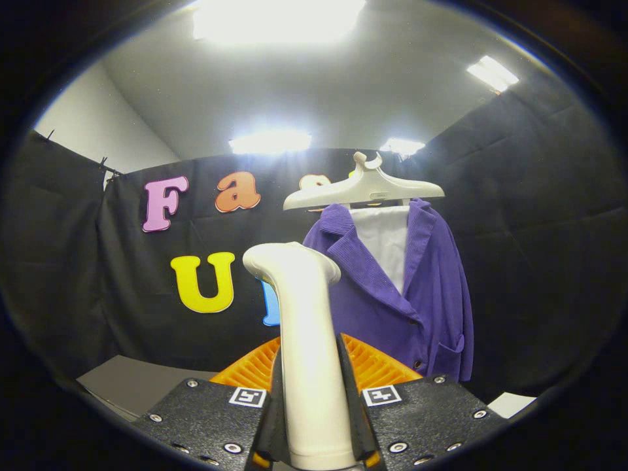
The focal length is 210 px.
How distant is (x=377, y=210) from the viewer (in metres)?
0.412

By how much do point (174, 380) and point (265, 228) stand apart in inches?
30.56

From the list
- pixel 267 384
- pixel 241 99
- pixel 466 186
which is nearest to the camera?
pixel 267 384

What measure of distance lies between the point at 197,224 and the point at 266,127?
223.1cm

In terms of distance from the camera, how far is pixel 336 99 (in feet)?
6.574

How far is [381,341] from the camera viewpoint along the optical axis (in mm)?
341

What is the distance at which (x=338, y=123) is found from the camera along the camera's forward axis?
2540 mm

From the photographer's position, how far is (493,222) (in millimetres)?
599

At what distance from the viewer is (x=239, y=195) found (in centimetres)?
95.3

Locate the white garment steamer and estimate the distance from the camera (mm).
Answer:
[302, 340], 103 mm

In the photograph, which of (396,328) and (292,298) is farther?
(396,328)

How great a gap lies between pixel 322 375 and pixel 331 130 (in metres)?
3.217

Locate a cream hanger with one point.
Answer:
[365,188]

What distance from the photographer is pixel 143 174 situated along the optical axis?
81.8 centimetres

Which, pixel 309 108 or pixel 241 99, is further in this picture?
pixel 309 108

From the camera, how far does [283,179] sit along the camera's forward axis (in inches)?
40.22

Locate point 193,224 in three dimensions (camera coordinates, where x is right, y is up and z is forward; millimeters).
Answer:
(-547, 65, 870)

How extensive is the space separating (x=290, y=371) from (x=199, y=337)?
3.055ft

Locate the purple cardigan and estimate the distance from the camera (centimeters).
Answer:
[413,294], 36.1 centimeters

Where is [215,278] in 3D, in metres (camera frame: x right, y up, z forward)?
(-0.428, -0.210, 0.845)
